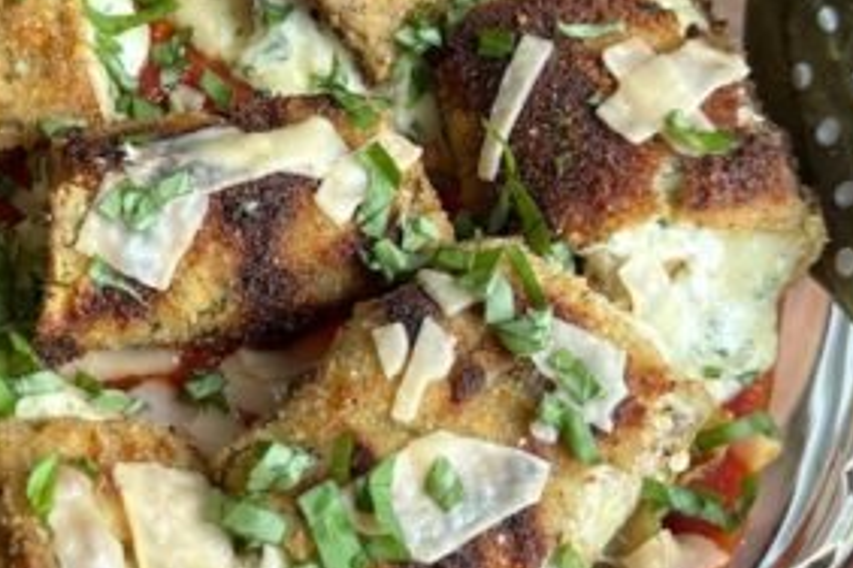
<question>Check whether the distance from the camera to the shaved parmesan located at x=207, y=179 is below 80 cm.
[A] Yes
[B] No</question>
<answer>[A] Yes</answer>
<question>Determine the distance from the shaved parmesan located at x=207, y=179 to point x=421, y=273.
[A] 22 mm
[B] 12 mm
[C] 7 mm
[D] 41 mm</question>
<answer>[D] 41 mm</answer>
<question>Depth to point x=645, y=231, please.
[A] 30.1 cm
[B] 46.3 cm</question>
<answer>[B] 46.3 cm</answer>
